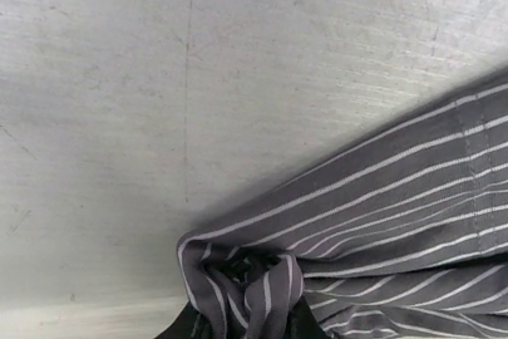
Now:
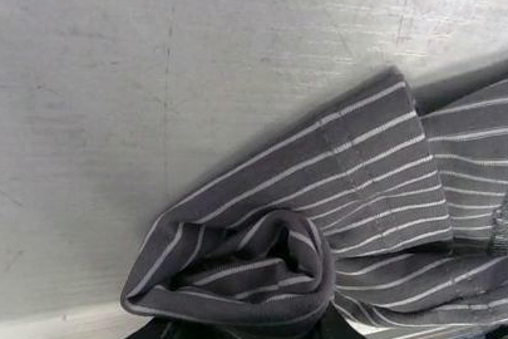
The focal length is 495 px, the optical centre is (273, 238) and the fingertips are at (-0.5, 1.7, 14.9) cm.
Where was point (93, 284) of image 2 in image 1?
[102, 263]
